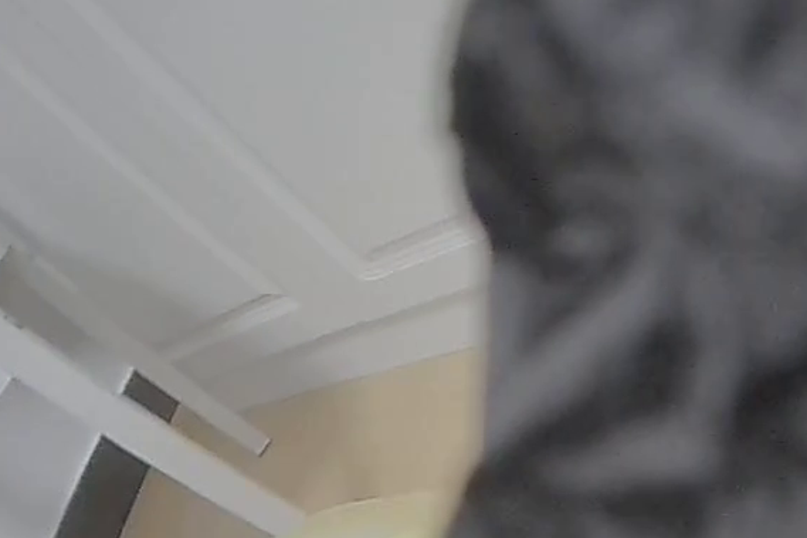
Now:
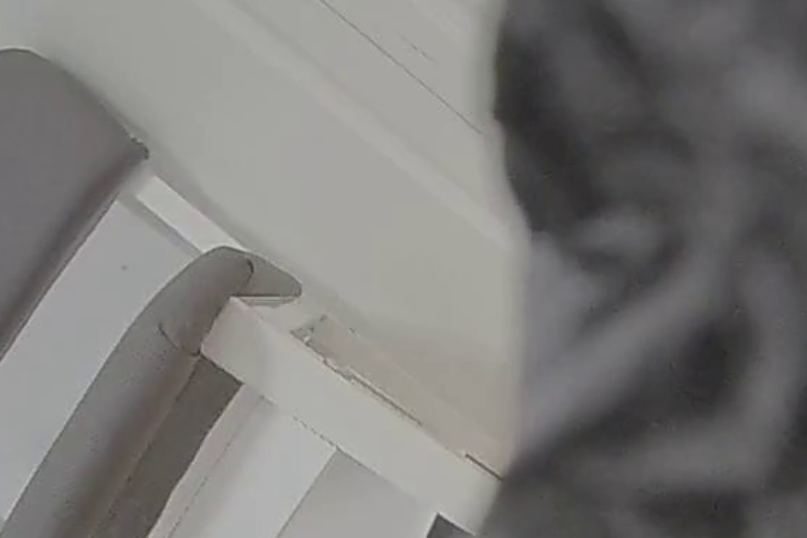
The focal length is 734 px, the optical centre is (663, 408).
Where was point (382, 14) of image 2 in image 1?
[64, 20]
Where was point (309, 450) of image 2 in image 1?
out of view
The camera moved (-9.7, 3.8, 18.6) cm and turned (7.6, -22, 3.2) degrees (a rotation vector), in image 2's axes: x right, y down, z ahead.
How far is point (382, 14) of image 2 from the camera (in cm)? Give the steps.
Same point in image 1: (64, 20)
Lens distortion: too large to triangulate
Depth by eye: about 39.8 cm
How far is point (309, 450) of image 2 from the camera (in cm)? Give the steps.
Same point in image 1: out of view, so can't triangulate
Depth by eye: about 28.3 cm
